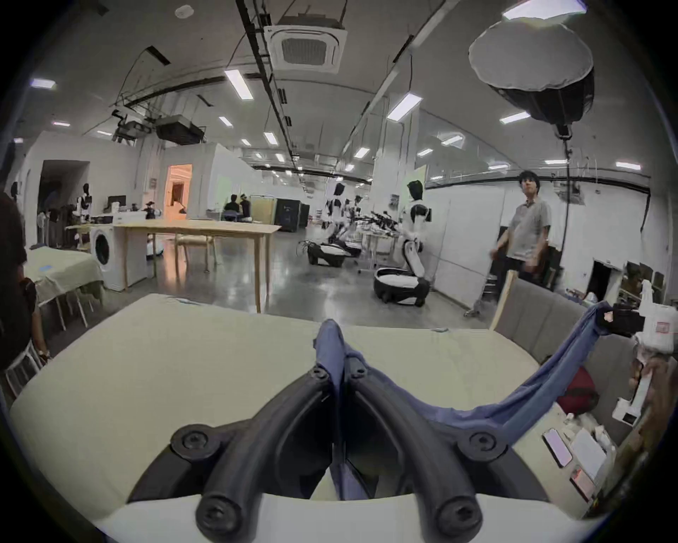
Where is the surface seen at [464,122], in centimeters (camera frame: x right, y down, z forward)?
(413.4, -494.8, 457.7)

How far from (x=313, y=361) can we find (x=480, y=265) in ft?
8.578

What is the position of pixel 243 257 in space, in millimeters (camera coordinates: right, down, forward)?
(-1833, -280, 3545)

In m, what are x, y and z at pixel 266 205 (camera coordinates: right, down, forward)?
(-2.733, -2.498, 6.959)

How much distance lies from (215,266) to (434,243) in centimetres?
361.3

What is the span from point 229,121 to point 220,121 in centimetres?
42.7

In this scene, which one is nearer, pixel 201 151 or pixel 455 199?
pixel 455 199

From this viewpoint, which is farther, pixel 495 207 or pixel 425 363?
pixel 495 207

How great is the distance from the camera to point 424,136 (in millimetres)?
5973

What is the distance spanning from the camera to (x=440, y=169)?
705.0 centimetres

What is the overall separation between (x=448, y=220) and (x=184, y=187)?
7799mm

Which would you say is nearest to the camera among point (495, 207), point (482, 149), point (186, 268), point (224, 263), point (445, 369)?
point (445, 369)

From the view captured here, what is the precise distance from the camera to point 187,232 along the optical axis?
4.300ft

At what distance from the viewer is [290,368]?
1.836ft

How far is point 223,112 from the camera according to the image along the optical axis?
5.346 metres

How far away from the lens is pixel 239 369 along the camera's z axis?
1.645 ft

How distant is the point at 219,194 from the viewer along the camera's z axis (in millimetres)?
5815

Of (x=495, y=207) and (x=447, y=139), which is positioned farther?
(x=447, y=139)

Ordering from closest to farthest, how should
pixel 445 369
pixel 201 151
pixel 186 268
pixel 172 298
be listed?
pixel 445 369, pixel 172 298, pixel 186 268, pixel 201 151

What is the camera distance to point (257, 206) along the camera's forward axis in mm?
6895

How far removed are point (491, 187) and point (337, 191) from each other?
2.565 m

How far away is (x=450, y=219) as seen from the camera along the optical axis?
280.7 cm

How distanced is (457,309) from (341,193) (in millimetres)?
2739
